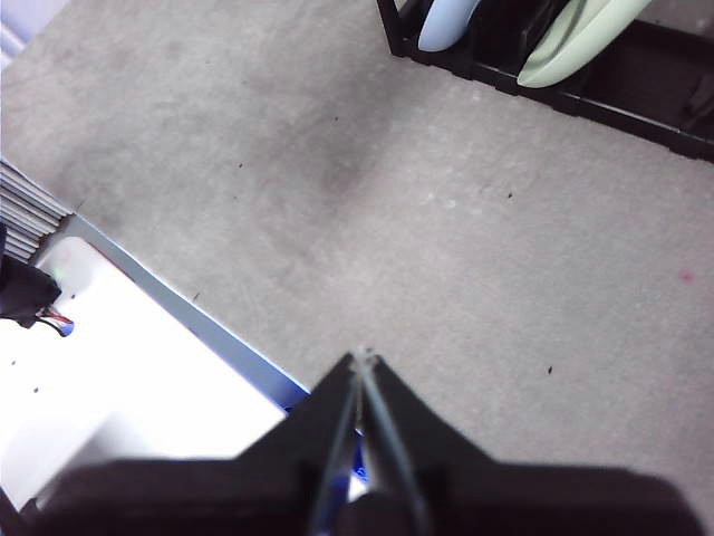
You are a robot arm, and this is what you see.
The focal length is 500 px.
pixel x=614, y=326 further than 300 millimeters from cam
yes

pixel x=176, y=249 further than 200 millimeters from cam
yes

the rack seen at x=625, y=84 further than 600 millimeters from cam
no

pixel x=411, y=226 further than 300 millimeters from cam
yes

pixel x=211, y=204 further than 900 millimeters from cam
no

pixel x=433, y=42 further than 590 millimeters from cam
no

Not the pixel distance, the real one: how far is pixel x=211, y=204 from the rack seen at x=625, y=84?
438 millimeters

